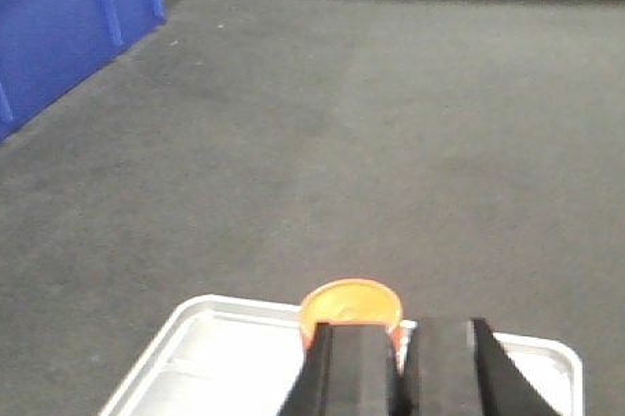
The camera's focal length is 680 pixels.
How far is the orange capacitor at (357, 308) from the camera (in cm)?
29.8
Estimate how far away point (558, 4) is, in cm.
89.1
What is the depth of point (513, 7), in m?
0.89
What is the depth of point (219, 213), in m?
0.51
